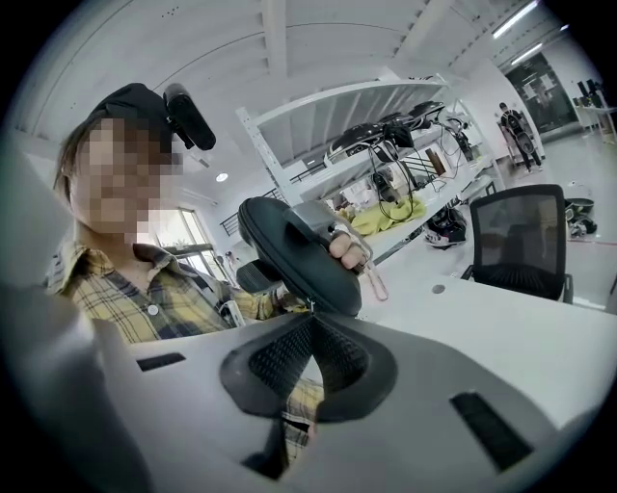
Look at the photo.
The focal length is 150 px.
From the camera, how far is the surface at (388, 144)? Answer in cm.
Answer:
Approximately 55.9 centimeters.
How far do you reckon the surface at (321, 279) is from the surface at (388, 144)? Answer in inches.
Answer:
Estimated: 29.1 inches.
